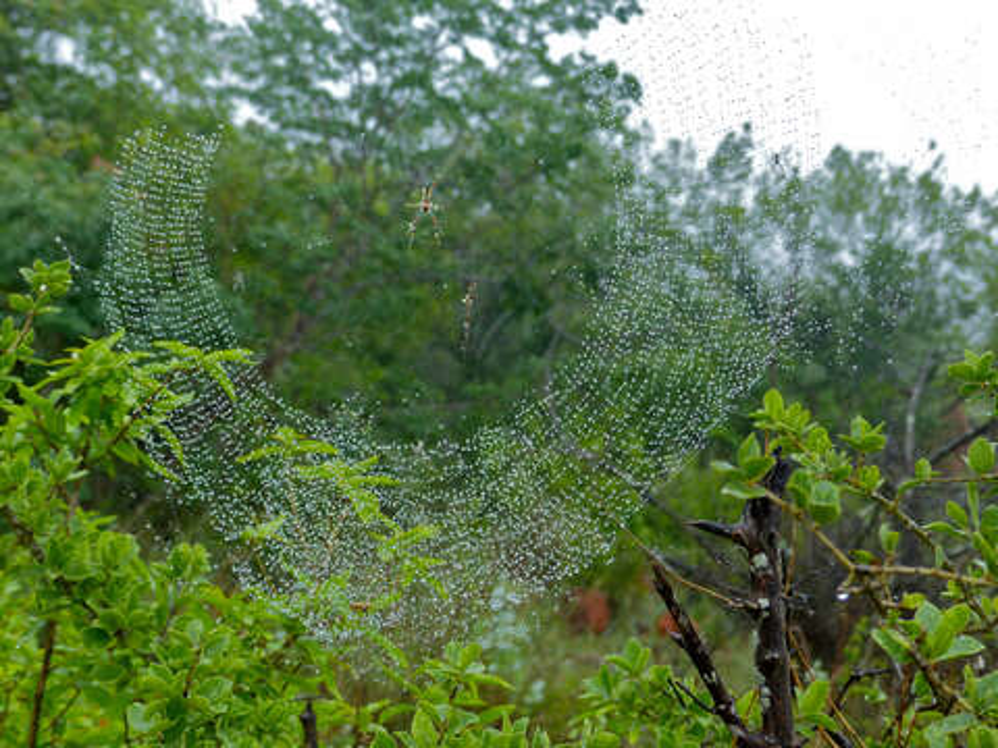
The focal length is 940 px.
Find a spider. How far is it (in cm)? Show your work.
Position in the image: (468, 312)
Endpoints: (464, 352), (473, 281)
Apparent span = √((473 − 464)² + (352 − 281)²) = 72 px
Actual span ≈ 5.9 cm
Depth = focal length × actual span ÷ apparent span = 940 × 5.9 ÷ 72 = 77.0 cm
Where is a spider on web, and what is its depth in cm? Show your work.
Position in the image: (425, 212)
Endpoints: (410, 248), (429, 183)
Apparent span = √((429 − 410)² + (248 − 183)²) = 68 px
Actual span ≈ 5.6 cm
Depth = focal length × actual span ÷ apparent span = 940 × 5.6 ÷ 68 = 77.4 cm
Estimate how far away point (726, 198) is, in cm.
74.3
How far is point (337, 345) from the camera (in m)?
0.80
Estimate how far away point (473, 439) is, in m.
0.73
